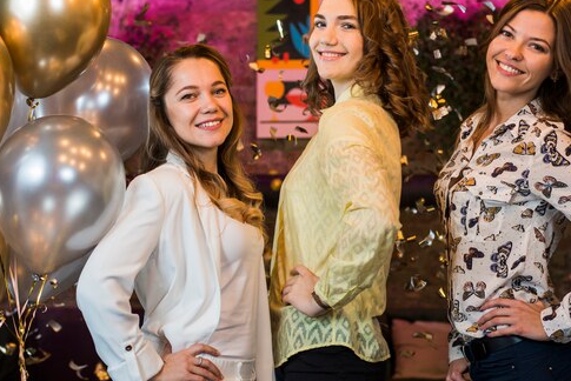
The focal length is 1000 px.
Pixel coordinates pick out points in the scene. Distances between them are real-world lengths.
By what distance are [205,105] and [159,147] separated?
15cm

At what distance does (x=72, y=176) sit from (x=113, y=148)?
15 cm

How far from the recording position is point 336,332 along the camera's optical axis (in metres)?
2.13

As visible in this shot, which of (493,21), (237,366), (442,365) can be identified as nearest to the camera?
(237,366)

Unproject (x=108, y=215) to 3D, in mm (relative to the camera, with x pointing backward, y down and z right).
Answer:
(-2252, 57, -395)

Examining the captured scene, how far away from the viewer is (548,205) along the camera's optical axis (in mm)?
2254

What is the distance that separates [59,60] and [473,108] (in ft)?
13.8

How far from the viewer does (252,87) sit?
6.43 metres

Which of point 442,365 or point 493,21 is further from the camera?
point 442,365

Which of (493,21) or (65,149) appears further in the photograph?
(493,21)

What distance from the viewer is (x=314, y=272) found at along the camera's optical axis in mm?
2174

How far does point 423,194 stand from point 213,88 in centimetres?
400

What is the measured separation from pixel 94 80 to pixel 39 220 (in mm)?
529

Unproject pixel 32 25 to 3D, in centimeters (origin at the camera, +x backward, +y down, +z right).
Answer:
(-223, -37, -56)

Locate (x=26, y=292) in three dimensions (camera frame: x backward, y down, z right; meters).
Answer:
(-2.52, 0.25, -0.65)

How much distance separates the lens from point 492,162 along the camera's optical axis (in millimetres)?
2259

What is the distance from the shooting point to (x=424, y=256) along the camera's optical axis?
648 centimetres

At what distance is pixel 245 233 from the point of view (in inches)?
87.3

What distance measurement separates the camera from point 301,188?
2.21m

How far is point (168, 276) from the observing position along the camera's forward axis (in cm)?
215

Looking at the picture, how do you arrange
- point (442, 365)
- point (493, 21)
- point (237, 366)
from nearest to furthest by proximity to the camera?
point (237, 366), point (493, 21), point (442, 365)

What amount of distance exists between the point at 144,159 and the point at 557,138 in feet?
3.11

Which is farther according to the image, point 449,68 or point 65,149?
point 449,68
